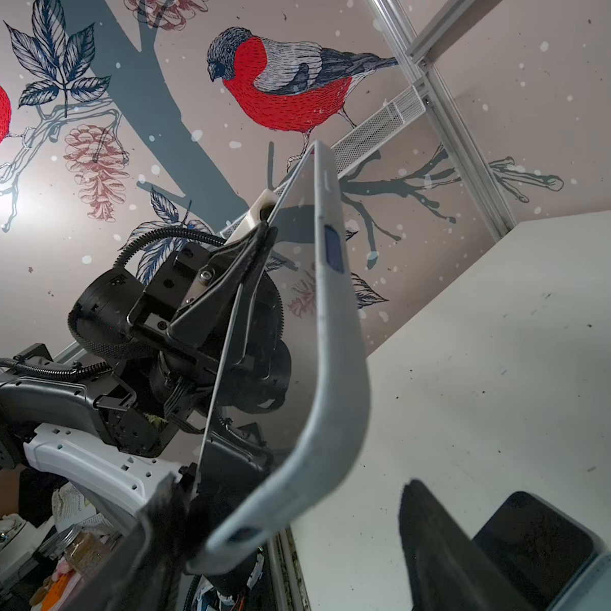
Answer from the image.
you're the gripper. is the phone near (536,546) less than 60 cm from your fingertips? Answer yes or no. Yes.
